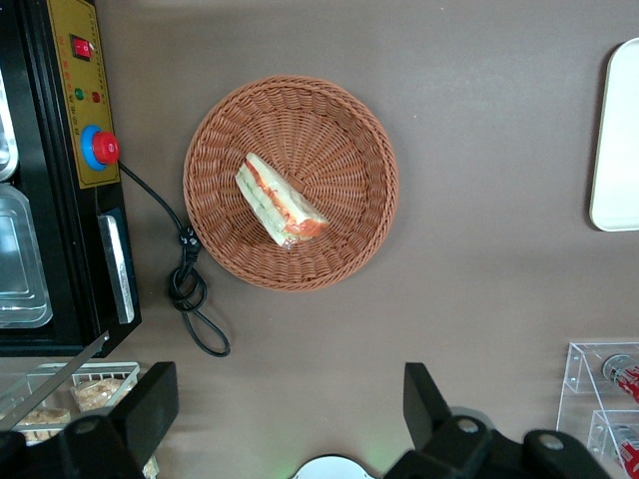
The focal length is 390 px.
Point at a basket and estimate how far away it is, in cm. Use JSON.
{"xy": [339, 120], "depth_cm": 53.0}
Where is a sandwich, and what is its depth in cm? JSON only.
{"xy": [281, 200], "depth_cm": 48.3}
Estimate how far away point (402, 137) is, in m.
0.560
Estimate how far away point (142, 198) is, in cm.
58.7
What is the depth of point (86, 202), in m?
0.480
